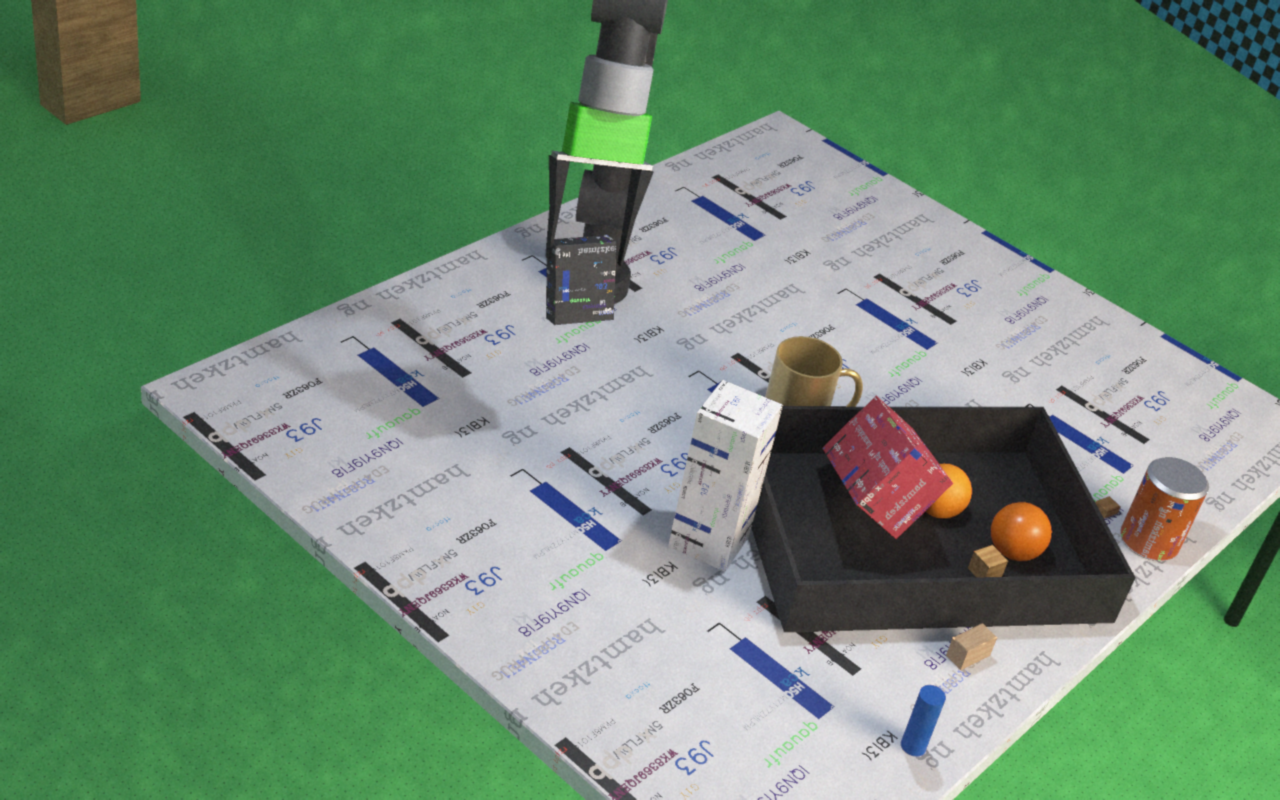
the box at 581,280 to point 467,411 dist (centimetres): 29
depth at the box at 581,280 (centimetres): 189
the block at 1108,506 camera range (centimetres): 210
depth of the can at 1164,508 (centimetres): 200
est. distance the can at 1164,508 to the block at 1108,506 (centimetres): 11
farther item, point 1055,151 vs point 1217,714: point 1055,151
